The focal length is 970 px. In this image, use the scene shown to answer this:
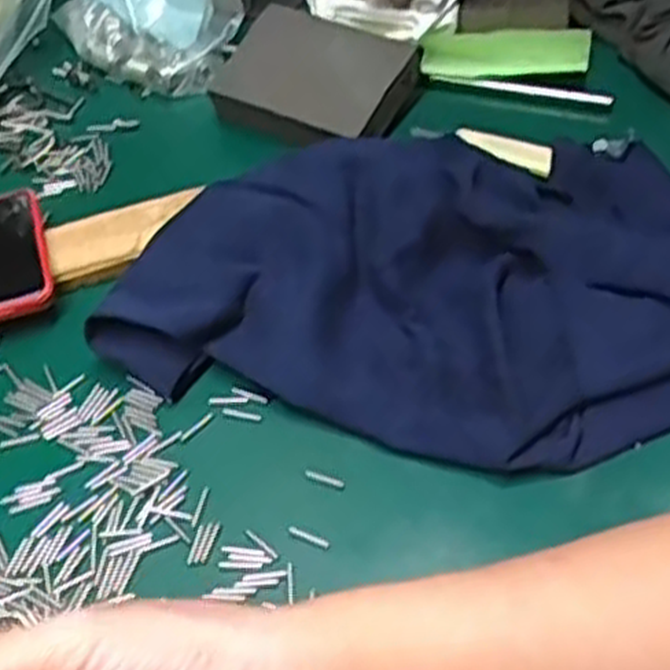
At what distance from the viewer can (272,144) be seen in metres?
0.548

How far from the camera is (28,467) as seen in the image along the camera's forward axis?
0.416 metres

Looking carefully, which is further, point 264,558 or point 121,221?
point 121,221

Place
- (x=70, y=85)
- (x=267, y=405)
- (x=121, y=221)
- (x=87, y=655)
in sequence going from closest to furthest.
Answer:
(x=87, y=655) → (x=267, y=405) → (x=121, y=221) → (x=70, y=85)

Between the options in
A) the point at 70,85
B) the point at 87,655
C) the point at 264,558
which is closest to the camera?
the point at 87,655

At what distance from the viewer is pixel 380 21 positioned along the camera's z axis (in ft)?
1.871

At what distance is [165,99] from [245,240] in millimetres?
164

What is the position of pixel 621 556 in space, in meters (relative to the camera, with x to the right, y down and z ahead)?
(0.090, 0.069, 0.309)

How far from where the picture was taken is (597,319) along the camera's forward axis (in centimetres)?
41.6

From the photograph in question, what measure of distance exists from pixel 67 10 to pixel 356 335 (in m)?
0.322

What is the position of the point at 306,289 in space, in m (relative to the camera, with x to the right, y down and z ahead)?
(-0.013, -0.021, 0.437)

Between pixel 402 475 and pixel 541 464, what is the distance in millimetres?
56

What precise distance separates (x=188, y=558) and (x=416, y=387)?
0.386 feet

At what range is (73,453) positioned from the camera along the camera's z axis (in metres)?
0.419

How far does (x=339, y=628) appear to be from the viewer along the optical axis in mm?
294

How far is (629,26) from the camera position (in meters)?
0.566

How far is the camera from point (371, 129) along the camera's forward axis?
0.508m

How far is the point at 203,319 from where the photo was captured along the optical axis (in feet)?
1.390

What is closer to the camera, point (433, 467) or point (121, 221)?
point (433, 467)

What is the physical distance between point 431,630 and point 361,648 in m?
0.022

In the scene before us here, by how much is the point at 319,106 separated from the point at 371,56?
42 mm

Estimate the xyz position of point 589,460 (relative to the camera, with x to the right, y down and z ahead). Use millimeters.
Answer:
(103, 51, 398)

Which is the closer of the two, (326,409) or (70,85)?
(326,409)
